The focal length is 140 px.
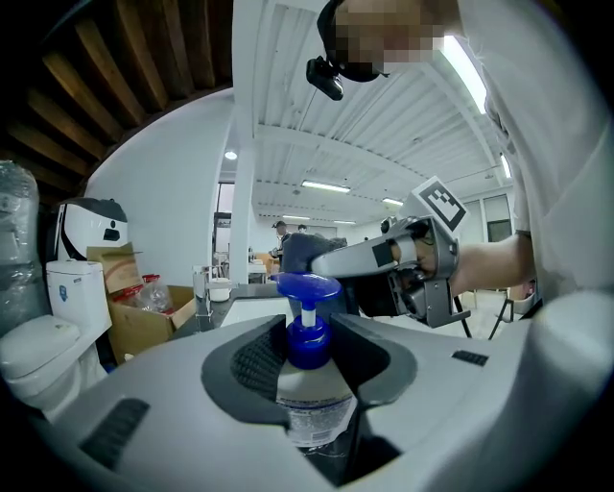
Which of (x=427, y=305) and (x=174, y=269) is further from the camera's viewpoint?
(x=174, y=269)

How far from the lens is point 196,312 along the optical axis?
0.386 meters

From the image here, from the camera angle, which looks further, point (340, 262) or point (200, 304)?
point (200, 304)

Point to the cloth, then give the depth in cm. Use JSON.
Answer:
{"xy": [295, 252], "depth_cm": 16.1}

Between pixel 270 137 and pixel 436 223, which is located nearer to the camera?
pixel 436 223

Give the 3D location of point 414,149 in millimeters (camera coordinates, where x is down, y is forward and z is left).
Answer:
(-1741, 2001, -1979)

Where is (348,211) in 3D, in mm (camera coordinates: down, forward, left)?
(-1106, 4761, -1424)

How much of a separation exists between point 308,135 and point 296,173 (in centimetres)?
133.2

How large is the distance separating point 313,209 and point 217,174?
12.643ft

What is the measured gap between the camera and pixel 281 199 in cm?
439.1

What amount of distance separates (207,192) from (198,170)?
0.780 feet

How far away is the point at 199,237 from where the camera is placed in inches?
39.38

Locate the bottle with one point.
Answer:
(307, 404)

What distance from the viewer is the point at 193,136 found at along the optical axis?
0.963m

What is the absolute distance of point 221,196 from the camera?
6.014 meters

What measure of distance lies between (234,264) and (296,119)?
2221 millimetres

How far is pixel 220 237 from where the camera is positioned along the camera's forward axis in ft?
19.630

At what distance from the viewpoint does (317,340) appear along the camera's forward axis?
3.37 inches

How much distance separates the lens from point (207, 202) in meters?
1.030
